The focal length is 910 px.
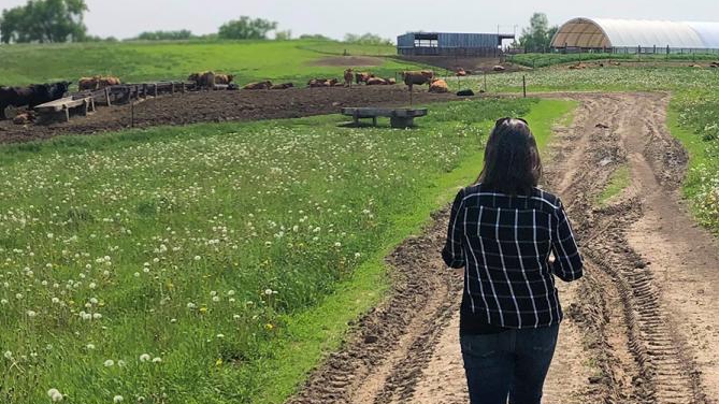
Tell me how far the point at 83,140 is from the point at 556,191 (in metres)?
20.5

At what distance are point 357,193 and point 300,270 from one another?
19.7 ft

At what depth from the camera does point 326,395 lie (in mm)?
7853

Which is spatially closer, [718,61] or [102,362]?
[102,362]

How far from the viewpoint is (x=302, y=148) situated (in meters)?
25.7

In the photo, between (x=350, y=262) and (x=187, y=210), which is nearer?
(x=350, y=262)

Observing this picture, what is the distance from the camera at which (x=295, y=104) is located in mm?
42904

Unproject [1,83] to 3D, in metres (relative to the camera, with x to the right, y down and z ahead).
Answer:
(-24.09, -7.96, 66.37)

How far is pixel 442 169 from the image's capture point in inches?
847

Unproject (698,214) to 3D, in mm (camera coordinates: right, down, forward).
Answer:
(5600, 188, 14654)

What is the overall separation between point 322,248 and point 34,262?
147 inches

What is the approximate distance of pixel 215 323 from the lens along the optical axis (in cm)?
923

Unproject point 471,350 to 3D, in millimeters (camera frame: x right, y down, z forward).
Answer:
(598, 799, 4850)

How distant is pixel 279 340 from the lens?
9.27m

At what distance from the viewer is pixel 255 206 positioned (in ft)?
52.9

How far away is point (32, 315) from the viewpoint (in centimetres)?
950

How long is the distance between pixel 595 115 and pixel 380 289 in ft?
78.8

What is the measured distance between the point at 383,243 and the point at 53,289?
16.1 ft

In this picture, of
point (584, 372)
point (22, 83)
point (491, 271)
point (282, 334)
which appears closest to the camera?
point (491, 271)

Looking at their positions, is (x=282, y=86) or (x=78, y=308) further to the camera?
(x=282, y=86)

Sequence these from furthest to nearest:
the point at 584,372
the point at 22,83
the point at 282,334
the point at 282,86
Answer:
the point at 22,83 → the point at 282,86 → the point at 282,334 → the point at 584,372

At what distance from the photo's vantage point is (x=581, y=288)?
10566 mm

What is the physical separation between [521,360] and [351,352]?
4248mm
